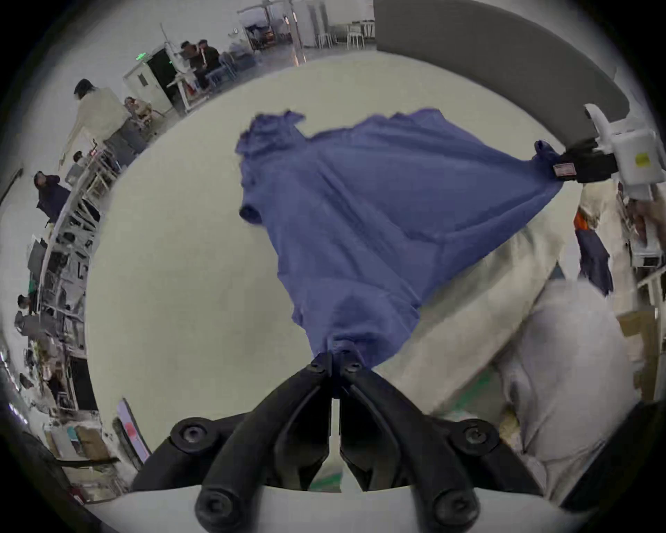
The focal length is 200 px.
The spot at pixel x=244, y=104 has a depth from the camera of 54.3 cm.
